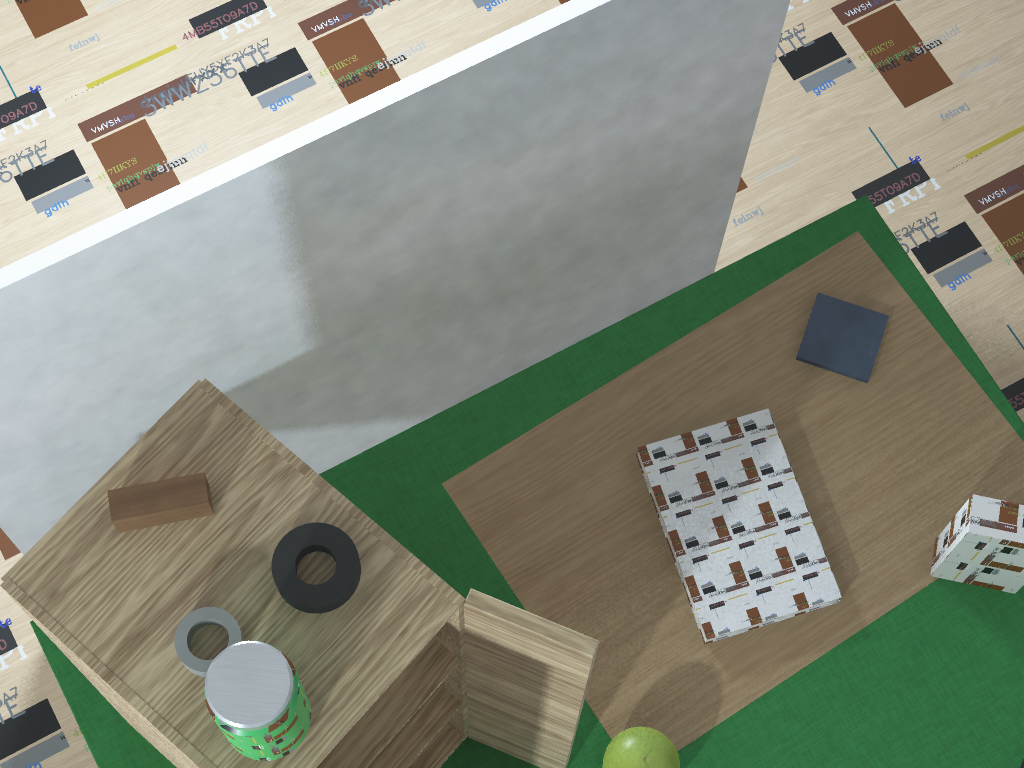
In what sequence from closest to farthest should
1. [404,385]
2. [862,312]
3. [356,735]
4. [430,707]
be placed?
[356,735] → [430,707] → [862,312] → [404,385]

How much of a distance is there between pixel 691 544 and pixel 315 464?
2.788 feet

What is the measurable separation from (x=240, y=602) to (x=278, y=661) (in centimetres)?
15.2

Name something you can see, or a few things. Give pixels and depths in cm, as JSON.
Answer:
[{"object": "box", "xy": [983, 545], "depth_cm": 191.8}, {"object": "tile", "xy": [842, 337], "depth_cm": 214.1}]

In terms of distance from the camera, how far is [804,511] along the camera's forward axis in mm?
2049

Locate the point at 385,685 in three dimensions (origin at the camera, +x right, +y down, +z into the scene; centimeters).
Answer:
(-9.7, 23.1, 142.1)

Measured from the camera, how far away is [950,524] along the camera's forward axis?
6.536 feet

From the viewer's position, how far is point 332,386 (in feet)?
8.193

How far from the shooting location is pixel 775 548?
203.3 cm

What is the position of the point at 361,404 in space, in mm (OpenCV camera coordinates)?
(-212, 29, 2612)

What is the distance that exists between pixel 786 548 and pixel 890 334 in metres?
0.300

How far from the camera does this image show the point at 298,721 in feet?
4.411

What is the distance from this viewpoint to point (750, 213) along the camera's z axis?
9.753ft

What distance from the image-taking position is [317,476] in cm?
148.0

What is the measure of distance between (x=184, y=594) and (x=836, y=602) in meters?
0.853

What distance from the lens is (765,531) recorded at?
2040 millimetres

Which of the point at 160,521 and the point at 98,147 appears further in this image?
the point at 98,147

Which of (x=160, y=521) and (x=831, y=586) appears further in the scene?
(x=831, y=586)
